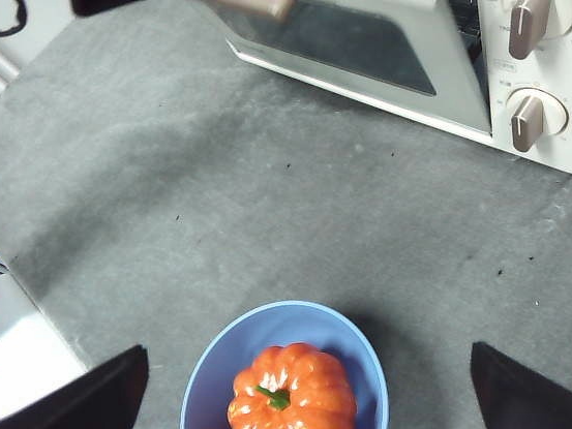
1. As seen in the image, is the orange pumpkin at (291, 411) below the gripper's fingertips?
Yes.
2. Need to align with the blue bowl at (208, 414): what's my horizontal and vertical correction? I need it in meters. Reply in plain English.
Correction is 0.067 m left and 0.144 m down.
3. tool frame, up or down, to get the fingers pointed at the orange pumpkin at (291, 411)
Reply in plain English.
Move down.
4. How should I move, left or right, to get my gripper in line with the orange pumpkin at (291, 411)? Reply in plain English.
Left, judging by the image.
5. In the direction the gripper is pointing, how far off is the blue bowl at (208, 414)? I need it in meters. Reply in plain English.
Approximately 0.146 m.
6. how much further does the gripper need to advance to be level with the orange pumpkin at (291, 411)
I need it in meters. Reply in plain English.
Approximately 0.115 m.
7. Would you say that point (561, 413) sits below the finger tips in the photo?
Yes.
